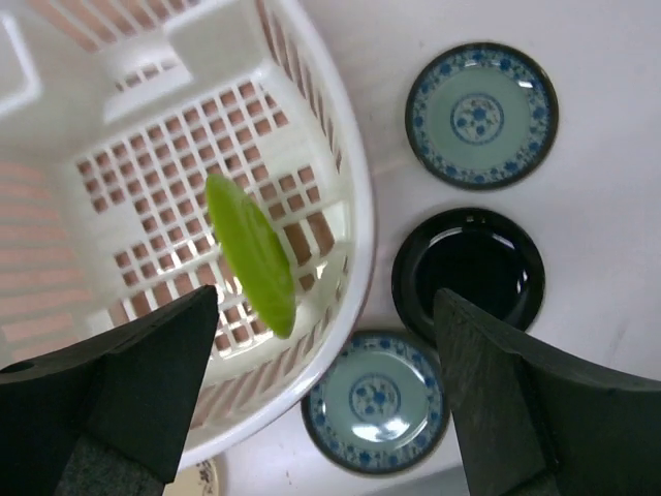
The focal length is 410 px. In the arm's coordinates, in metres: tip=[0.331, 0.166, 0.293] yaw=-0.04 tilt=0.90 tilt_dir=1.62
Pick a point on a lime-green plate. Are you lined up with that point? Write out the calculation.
Lime-green plate: at (246, 237)
Where the gripper would land if lowered vertically: (352, 279)
Gap right in the picture ≈ -0.078 m
Gap up in the picture ≈ 0.029 m
Picture right, in the arm's axes = (cos(yaw), sin(yaw)) = (cos(-0.04), sin(-0.04)) = (0.999, -0.040)
Picture up, in the arm's axes = (-sin(yaw), cos(yaw)) = (0.040, 0.999)
Move = gap right * picture right + gap up * picture up = -0.078 * (0.999, -0.040) + 0.029 * (0.040, 0.999) = (-0.077, 0.032) m
New position = tip + move = (0.331, 0.166) + (-0.077, 0.032) = (0.254, 0.198) m
Distance to move = sqrt((-0.077)^2 + 0.032^2) = 0.083 m
Lined up (within 0.02 m)? 0.083 >= 0.02, so no
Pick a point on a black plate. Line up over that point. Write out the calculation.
Black plate: at (473, 252)
Where the gripper would land if lowered vertically: (352, 279)
Gap right in the picture ≈ 0.108 m
Gap up in the picture ≈ 0.019 m
Picture right, in the arm's axes = (cos(yaw), sin(yaw)) = (cos(-0.04), sin(-0.04)) = (0.999, -0.040)
Picture up, in the arm's axes = (-sin(yaw), cos(yaw)) = (0.040, 0.999)
Move = gap right * picture right + gap up * picture up = 0.108 * (0.999, -0.040) + 0.019 * (0.040, 0.999) = (0.109, 0.015) m
New position = tip + move = (0.331, 0.166) + (0.109, 0.015) = (0.440, 0.181) m
Distance to move = sqrt(0.109^2 + 0.015^2) = 0.110 m
Lined up to begin with (within 0.02 m)? 0.110 >= 0.02, so no
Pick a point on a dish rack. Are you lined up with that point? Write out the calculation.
Dish rack: at (131, 98)
Where the gripper would land if lowered vertically: (352, 279)
Gap right in the picture ≈ -0.237 m
Gap up in the picture ≈ 0.176 m
Picture right, in the arm's axes = (cos(yaw), sin(yaw)) = (cos(-0.04), sin(-0.04)) = (0.999, -0.040)
Picture up, in the arm's axes = (-sin(yaw), cos(yaw)) = (0.040, 0.999)
Move = gap right * picture right + gap up * picture up = -0.237 * (0.999, -0.040) + 0.176 * (0.040, 0.999) = (-0.230, 0.185) m
New position = tip + move = (0.331, 0.166) + (-0.230, 0.185) = (0.101, 0.351) m
Distance to move = sqrt((-0.230)^2 + 0.185^2) = 0.295 m
Lined up (within 0.02 m)? 0.295 >= 0.02, so no
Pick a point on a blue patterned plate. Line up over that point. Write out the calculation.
Blue patterned plate: at (482, 103)
Where the gripper would land if lowered vertically: (352, 279)
Gap right in the picture ≈ 0.121 m
Gap up in the picture ≈ 0.173 m
Picture right, in the arm's axes = (cos(yaw), sin(yaw)) = (cos(-0.04), sin(-0.04)) = (0.999, -0.040)
Picture up, in the arm's axes = (-sin(yaw), cos(yaw)) = (0.040, 0.999)
Move = gap right * picture right + gap up * picture up = 0.121 * (0.999, -0.040) + 0.173 * (0.040, 0.999) = (0.128, 0.168) m
New position = tip + move = (0.331, 0.166) + (0.128, 0.168) = (0.459, 0.334) m
Distance to move = sqrt(0.128^2 + 0.168^2) = 0.211 m
Lined up to begin with (within 0.02 m)? 0.211 >= 0.02, so no
